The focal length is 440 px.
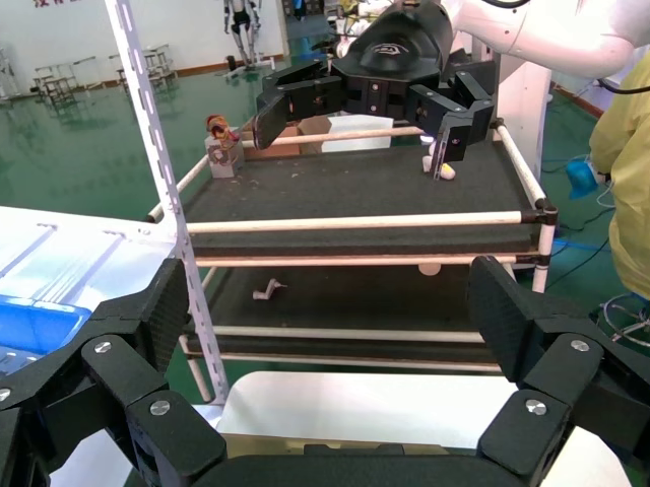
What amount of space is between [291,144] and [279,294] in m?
0.60

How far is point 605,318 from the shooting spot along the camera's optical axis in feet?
8.98

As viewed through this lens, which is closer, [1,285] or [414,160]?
[1,285]

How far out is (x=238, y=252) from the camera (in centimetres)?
119.9

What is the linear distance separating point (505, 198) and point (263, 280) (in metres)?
0.85

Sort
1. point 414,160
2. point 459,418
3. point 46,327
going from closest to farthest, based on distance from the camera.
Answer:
point 46,327
point 459,418
point 414,160

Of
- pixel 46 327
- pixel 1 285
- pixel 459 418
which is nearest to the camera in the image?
pixel 46 327

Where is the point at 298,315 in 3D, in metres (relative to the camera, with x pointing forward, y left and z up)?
(1.456, 0.091, -0.237)

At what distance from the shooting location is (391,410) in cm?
73.8

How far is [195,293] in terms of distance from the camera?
712 mm

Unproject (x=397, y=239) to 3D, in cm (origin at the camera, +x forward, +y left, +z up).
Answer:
(114.6, -18.4, 0.9)

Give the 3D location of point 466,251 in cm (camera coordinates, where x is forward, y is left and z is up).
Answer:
(116.3, -36.4, -2.0)

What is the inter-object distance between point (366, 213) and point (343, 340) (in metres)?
0.40

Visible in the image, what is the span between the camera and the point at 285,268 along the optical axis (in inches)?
65.84

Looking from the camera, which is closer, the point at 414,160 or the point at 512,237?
the point at 512,237

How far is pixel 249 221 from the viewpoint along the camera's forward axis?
1177 millimetres

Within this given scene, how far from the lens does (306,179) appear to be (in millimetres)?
1509

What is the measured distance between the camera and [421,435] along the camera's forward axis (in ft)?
2.29

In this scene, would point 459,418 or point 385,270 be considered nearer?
point 459,418

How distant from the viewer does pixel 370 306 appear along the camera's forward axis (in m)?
1.49

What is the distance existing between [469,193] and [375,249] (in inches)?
16.99

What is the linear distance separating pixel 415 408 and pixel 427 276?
3.056 feet

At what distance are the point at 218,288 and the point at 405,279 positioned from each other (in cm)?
67.5
